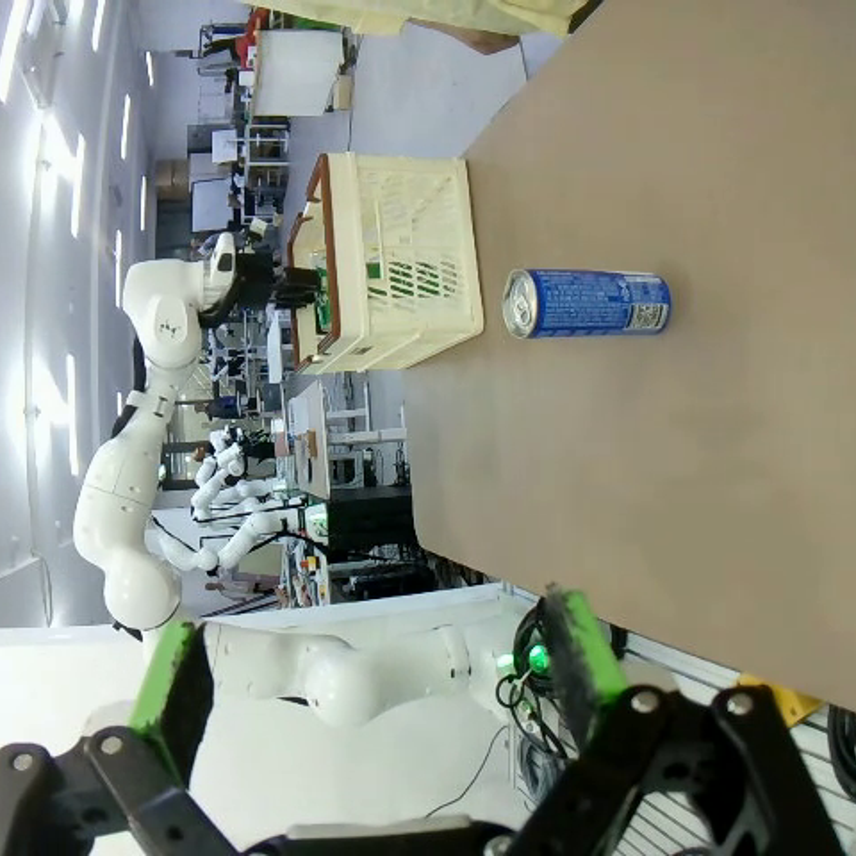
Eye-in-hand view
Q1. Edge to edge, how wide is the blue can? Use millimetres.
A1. 50

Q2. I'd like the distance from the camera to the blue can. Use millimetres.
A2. 462

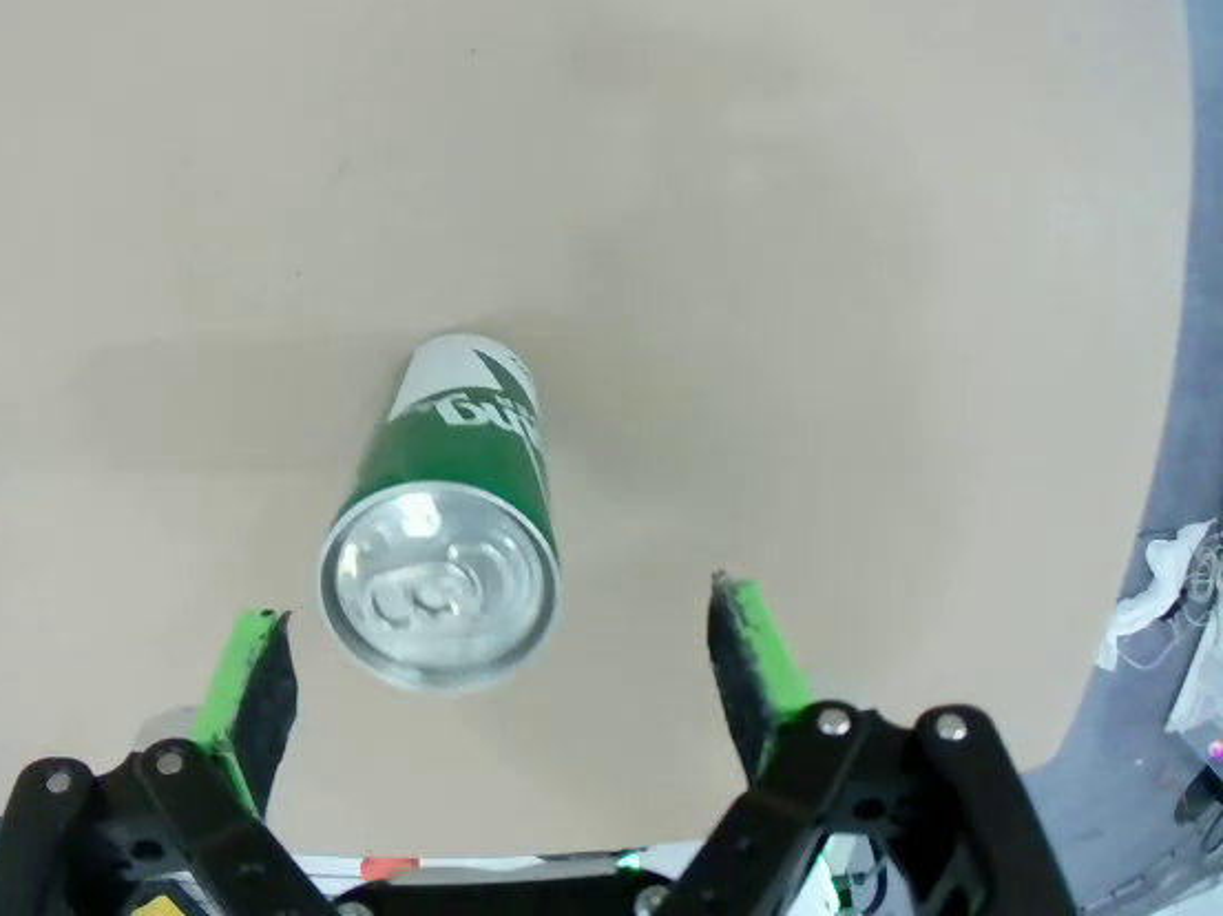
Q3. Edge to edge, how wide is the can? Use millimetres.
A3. 44

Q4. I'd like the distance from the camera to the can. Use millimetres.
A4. 160

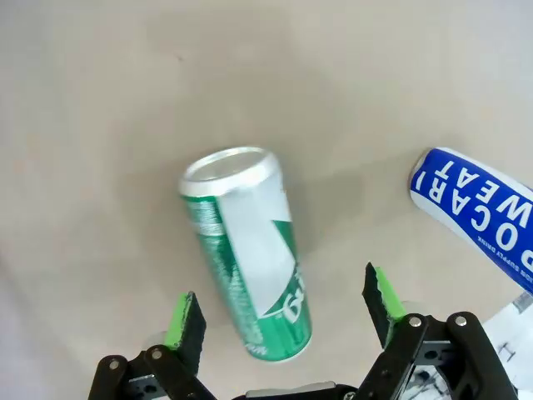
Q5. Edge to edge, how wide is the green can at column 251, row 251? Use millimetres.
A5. 45

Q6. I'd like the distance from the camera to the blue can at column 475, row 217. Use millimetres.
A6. 143

